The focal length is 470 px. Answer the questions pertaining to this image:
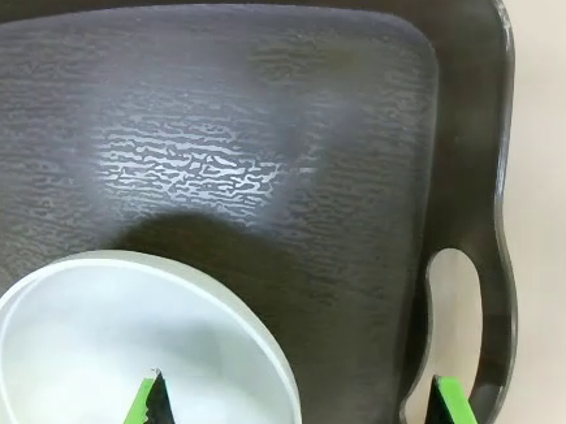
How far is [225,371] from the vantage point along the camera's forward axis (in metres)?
0.16

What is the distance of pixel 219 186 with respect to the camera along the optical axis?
172mm

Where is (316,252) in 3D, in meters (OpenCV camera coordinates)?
(0.013, 0.015, 0.177)

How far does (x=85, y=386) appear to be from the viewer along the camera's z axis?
0.574 ft

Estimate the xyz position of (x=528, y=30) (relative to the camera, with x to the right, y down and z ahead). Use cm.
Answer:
(9.4, -7.3, 15.8)

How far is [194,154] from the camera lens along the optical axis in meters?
0.17

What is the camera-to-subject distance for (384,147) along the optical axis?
169 millimetres

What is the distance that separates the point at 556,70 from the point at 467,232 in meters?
0.08

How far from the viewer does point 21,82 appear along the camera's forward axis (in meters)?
0.17

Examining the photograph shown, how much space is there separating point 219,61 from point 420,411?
16.1 cm

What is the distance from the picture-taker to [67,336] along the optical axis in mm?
164

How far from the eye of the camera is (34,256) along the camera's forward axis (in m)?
0.18

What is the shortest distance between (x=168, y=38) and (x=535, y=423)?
0.777 feet

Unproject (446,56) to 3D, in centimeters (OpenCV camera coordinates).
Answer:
(5.8, -5.6, 15.6)

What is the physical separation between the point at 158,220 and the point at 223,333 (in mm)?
50

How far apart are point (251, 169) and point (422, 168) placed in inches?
2.46

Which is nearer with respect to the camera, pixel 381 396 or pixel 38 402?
pixel 38 402

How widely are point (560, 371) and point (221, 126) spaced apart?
0.18 metres

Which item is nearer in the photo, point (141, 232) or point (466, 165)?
point (466, 165)

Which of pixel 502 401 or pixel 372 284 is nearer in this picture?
pixel 502 401

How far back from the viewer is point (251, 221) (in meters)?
0.17
